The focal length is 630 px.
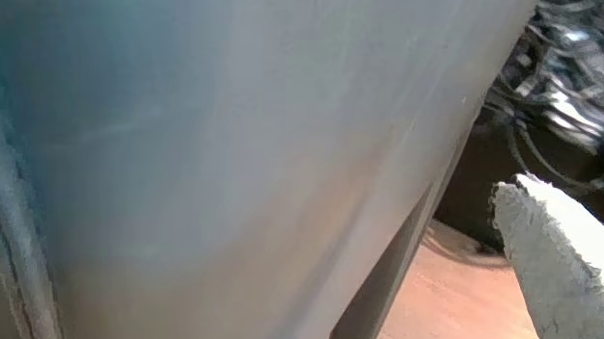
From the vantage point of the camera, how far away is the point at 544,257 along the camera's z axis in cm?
11.6

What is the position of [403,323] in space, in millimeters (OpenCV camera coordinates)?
(156, 243, 1005)

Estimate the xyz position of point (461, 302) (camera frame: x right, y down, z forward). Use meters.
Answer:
(0.255, 0.220, 1.059)

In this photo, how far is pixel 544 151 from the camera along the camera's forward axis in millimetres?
959

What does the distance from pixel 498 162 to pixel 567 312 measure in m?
0.888

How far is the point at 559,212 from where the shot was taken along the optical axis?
0.387 feet

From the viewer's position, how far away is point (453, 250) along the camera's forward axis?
111.9cm

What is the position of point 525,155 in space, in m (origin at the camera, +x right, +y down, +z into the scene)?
(0.310, -0.016, 0.954)

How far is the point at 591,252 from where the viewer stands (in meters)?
0.107

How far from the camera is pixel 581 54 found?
100.0cm

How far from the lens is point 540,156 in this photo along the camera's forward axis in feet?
3.141

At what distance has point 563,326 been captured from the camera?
4.29 inches

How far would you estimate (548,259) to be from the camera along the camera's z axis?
0.378 feet
